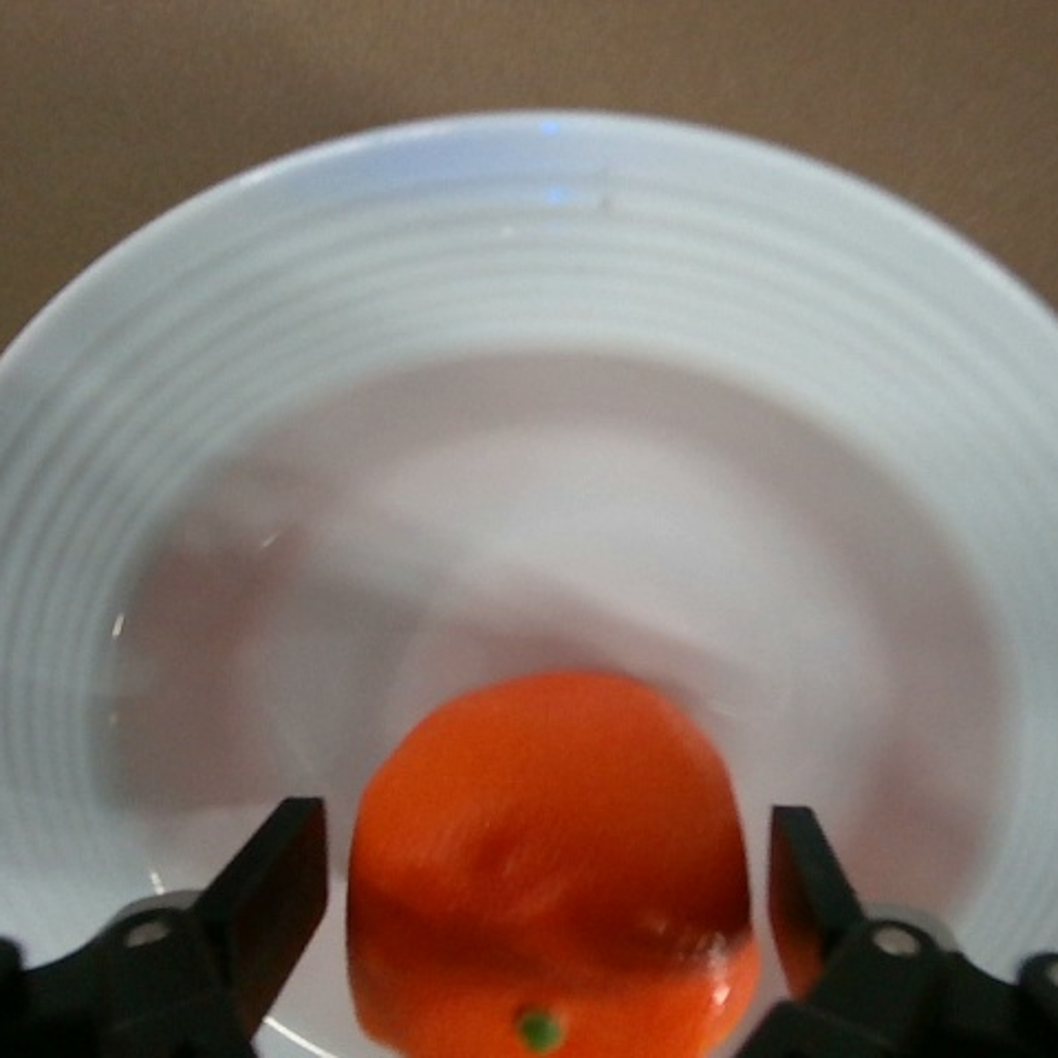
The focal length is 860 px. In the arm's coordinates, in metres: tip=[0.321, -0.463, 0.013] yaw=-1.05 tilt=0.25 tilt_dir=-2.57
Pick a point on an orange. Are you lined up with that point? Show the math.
Orange: pixel (547, 902)
Going straight down, the gripper lands at: (551, 815)
Error right in the image ≈ 0.003 m
Error up in the image ≈ 0.028 m (as if seen from straight overhead; perspective puts the point's pixel below the landing spot)
Image right, in the arm's axes = (cos(yaw), sin(yaw)) = (cos(-1.05), sin(-1.05)) = (0.498, -0.867)
Image up, in the arm's axes = (-sin(yaw), cos(yaw)) = (0.867, 0.498)
Move = error right × image right + error up × image up = 0.003 × (0.498, -0.867) + 0.028 × (0.867, 0.498) = (0.026, 0.011) m
New position = tip + move = (0.321, -0.463) + (0.026, 0.011) = (0.347, -0.452) m
Length of the move = √(0.026² + 0.011²) = 0.028 m
Lined up (within 0.02 m)? 0.028 ≥ 0.02, so no
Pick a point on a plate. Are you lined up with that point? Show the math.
Plate: pixel (446, 406)
Going straight down, the gripper lands at: (551, 815)
Error right in the image ≈ -0.013 m
Error up in the image ≈ 0.088 m
Image right, in the arm's axes = (cos(yaw), sin(yaw)) = (cos(-1.05), sin(-1.05)) = (0.498, -0.867)
Image up, in the arm's axes = (-sin(yaw), cos(yaw)) = (0.867, 0.498)
Move = error right × image right + error up × image up = -0.013 × (0.498, -0.867) + 0.088 × (0.867, 0.498) = (0.070, 0.055) m
New position = tip + move = (0.321, -0.463) + (0.070, 0.055) = (0.391, -0.408) m
Length of the move = √(0.070² + 0.055²) = 0.089 m
Lined up (within 0.02 m)? 0.089 ≥ 0.02, so no
